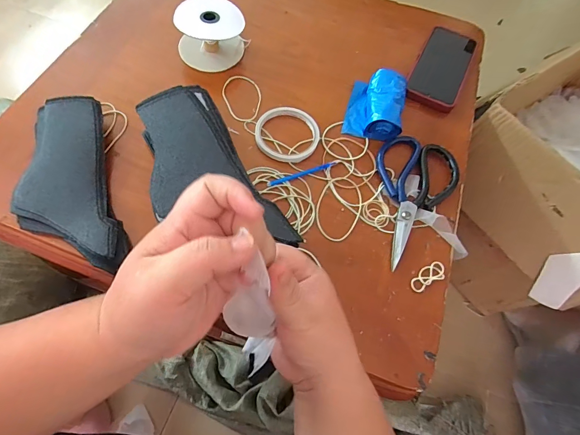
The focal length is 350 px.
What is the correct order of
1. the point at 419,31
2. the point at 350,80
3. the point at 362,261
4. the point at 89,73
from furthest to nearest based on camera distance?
the point at 419,31 > the point at 350,80 > the point at 89,73 > the point at 362,261

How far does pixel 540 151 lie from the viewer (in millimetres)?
539

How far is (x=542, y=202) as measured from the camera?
0.563 metres

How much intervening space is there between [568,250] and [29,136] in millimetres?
779

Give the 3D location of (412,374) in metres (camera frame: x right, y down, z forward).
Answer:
(0.128, 0.166, 0.382)

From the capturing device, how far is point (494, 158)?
583 millimetres

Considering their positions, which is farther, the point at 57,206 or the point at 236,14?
the point at 236,14

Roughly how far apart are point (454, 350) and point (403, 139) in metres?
0.584

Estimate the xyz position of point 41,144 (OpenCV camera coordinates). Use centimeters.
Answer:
(-31.1, -9.1, 40.9)

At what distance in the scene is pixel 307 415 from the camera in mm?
269

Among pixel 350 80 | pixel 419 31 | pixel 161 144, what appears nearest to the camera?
pixel 161 144

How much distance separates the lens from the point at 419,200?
1.519ft

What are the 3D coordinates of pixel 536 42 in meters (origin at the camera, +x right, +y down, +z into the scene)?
(0.873, -0.623, 1.322)

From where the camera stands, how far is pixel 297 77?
0.538 m

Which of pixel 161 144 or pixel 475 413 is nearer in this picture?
pixel 161 144

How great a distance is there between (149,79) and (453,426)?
0.808 meters

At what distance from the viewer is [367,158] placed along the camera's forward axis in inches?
19.31

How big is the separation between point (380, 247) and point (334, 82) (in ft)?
0.885

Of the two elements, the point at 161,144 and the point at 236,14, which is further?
the point at 236,14

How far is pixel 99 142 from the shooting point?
1.381 ft

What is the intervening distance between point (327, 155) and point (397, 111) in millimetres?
110

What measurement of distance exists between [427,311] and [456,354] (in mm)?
525

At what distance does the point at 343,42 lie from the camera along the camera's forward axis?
0.574 meters
